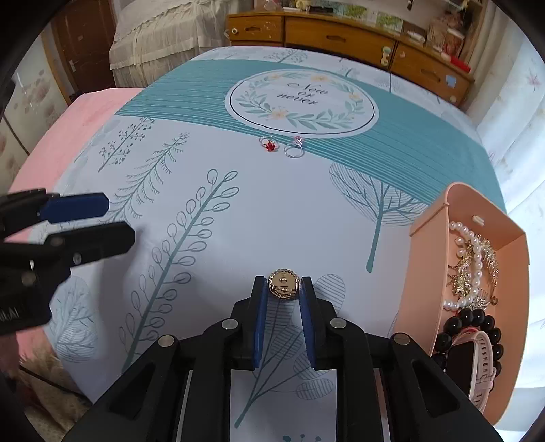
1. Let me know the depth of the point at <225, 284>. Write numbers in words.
thirteen centimetres
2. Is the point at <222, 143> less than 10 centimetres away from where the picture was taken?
no
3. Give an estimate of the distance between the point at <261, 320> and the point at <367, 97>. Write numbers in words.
thirty-two centimetres
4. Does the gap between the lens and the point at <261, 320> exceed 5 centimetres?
yes
